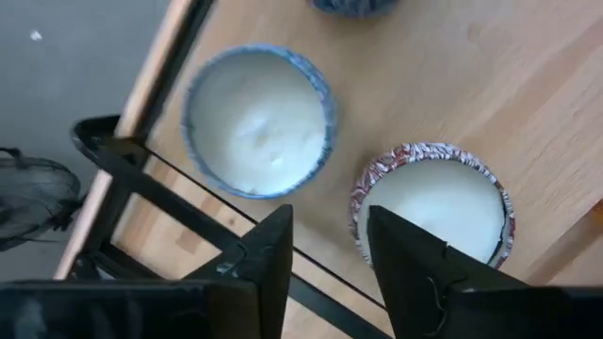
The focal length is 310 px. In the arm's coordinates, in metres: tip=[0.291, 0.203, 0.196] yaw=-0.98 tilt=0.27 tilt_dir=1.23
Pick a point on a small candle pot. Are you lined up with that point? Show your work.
Small candle pot: pixel (428, 180)
Spot straight below the gripper: (338, 198)
Offset right in the picture ≈ 0.036 m
Offset up in the picture ≈ 0.014 m
Picture right, in the arm's axes = (cos(yaw), sin(yaw)) = (cos(-0.98), sin(-0.98)) = (0.557, -0.830)
Picture up, in the arm's axes = (-sin(yaw), cos(yaw)) = (0.830, 0.557)
Move = offset right × picture right + offset up × picture up = 0.036 × (0.557, -0.830) + 0.014 × (0.830, 0.557) = (0.032, -0.022) m
Target = tip + move = (0.291, 0.203) + (0.032, -0.022) = (0.323, 0.181) m
Distance to move = √(0.032² + (-0.022)²) = 0.039 m
Lined up (within 0.02 m)? 0.039 ≥ 0.02, so no
